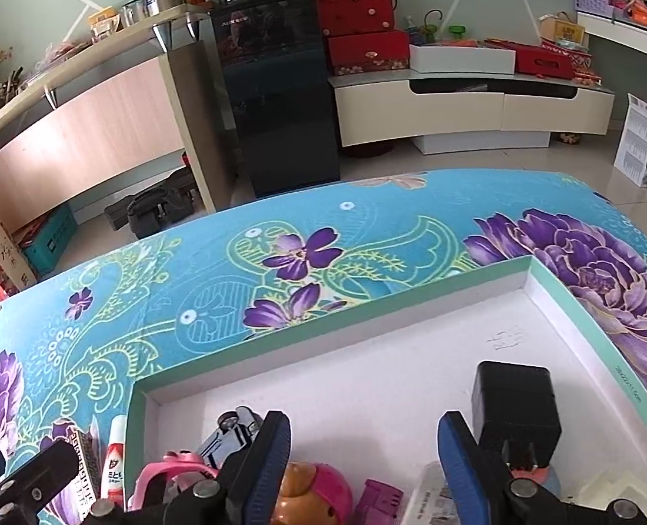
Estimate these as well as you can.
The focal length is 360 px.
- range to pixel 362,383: 207 millimeters.
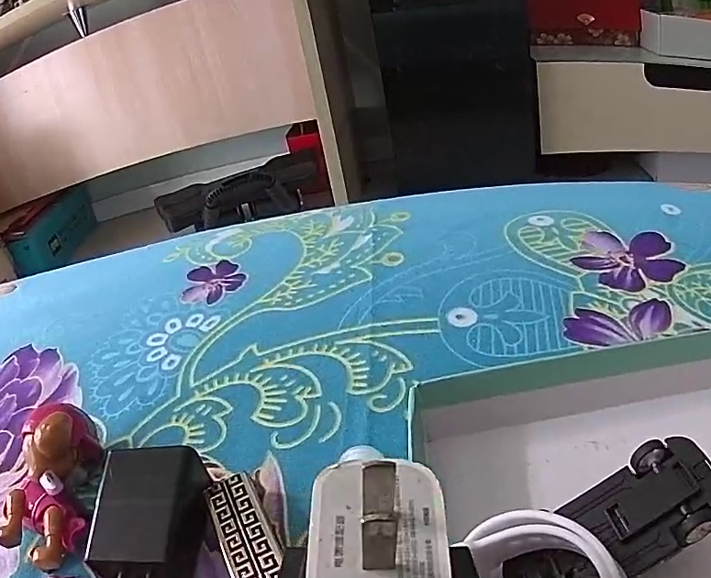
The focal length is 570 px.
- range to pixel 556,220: 335 millimeters.
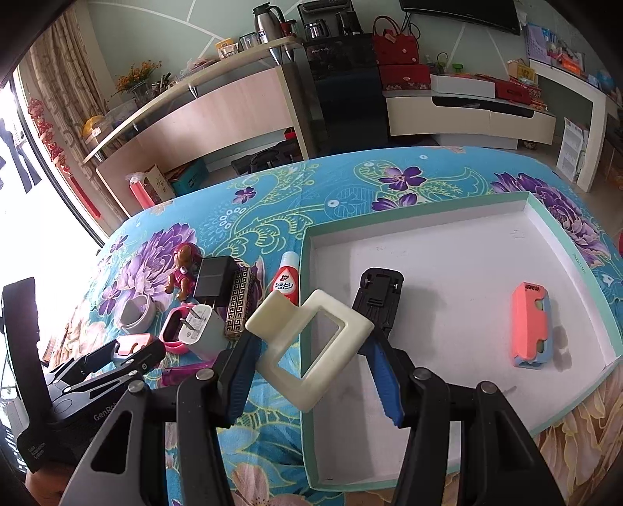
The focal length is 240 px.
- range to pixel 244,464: 135 millimeters.
